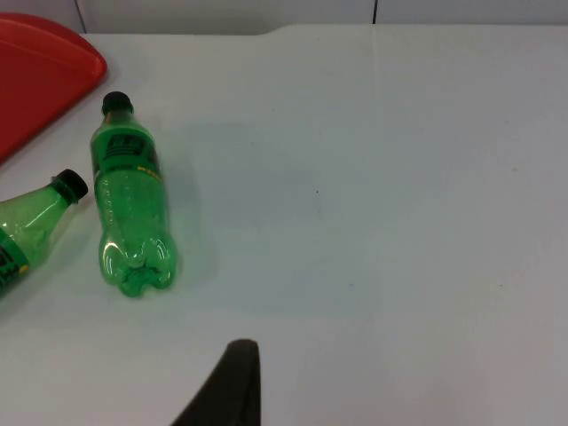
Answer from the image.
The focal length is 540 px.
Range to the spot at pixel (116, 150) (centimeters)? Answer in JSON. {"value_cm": 48.2}
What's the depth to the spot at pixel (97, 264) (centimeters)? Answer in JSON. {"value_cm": 47.8}
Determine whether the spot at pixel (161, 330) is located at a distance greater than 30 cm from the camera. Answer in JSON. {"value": true}
